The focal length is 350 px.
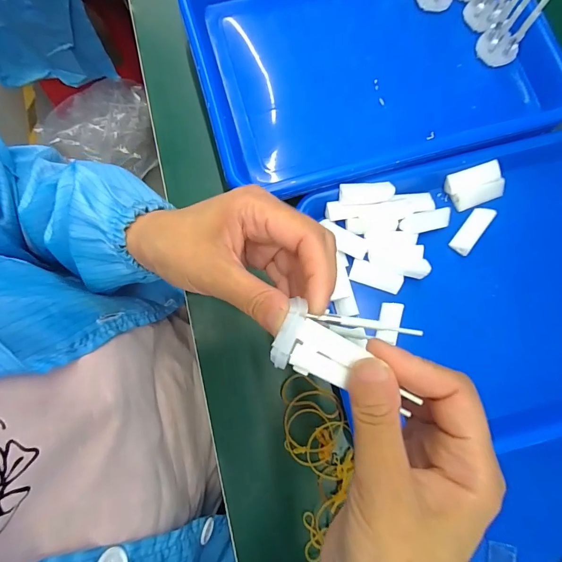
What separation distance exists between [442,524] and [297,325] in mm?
99

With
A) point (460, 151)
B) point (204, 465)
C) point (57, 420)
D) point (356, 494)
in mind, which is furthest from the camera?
point (204, 465)

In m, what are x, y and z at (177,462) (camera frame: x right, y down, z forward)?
(-0.087, 0.153, 0.298)

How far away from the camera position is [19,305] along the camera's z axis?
7.79 inches

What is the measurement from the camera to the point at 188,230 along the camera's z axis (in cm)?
19.9

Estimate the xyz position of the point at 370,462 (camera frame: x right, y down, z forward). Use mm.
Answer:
(37, 75, 146)

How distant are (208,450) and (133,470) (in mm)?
147

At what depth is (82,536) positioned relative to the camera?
0.190 metres

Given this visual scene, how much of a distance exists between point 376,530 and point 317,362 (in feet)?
0.228

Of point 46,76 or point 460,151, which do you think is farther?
point 46,76

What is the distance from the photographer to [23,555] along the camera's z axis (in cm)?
16.9

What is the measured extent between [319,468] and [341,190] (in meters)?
0.242

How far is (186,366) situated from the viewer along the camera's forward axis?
1.211 feet

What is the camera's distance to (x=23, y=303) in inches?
7.90

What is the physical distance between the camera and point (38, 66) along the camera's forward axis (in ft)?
2.921

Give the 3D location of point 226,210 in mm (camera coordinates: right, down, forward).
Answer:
(-30, -38, 193)

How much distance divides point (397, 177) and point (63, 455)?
12.68 inches

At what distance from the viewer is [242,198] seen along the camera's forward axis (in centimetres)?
19.1

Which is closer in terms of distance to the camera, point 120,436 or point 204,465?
point 120,436

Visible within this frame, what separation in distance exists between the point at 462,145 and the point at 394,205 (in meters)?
0.080

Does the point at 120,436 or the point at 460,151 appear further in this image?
the point at 460,151

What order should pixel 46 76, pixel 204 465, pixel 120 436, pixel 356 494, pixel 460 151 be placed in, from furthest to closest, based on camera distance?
pixel 46 76, pixel 204 465, pixel 460 151, pixel 120 436, pixel 356 494

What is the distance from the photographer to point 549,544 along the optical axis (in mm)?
292
